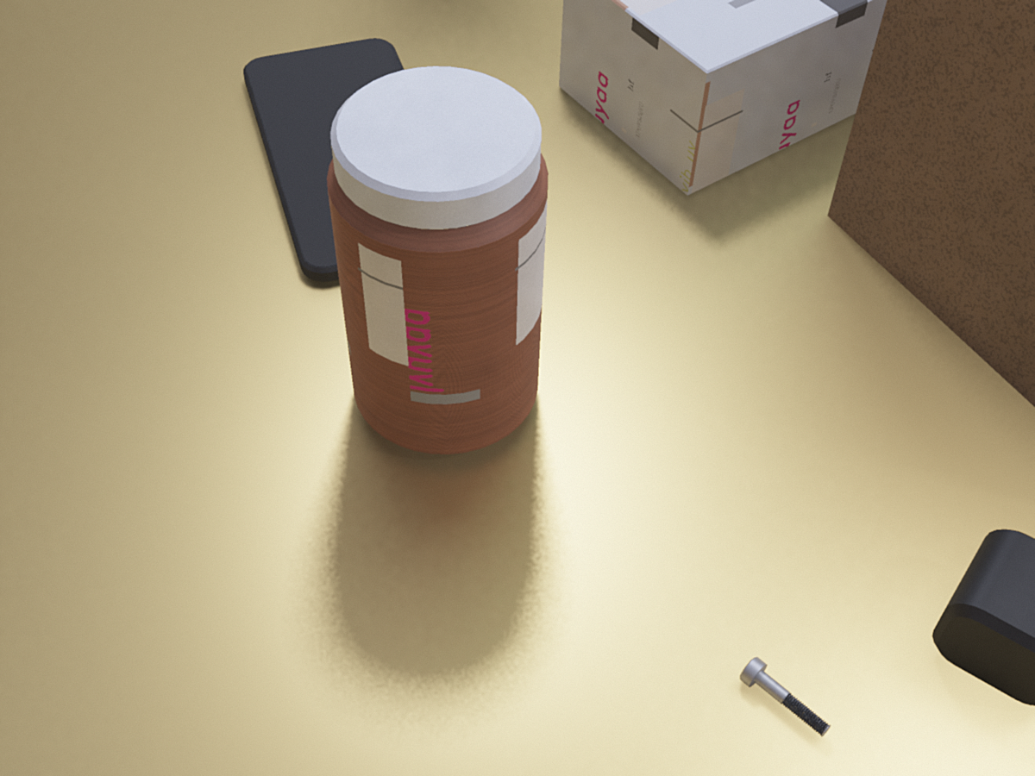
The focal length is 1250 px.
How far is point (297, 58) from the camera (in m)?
0.613
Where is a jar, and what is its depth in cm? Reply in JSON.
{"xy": [440, 254], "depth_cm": 38.4}
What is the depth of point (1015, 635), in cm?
38.8
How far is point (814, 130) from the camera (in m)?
0.593
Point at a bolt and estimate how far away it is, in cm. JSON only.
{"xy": [781, 694], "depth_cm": 40.1}
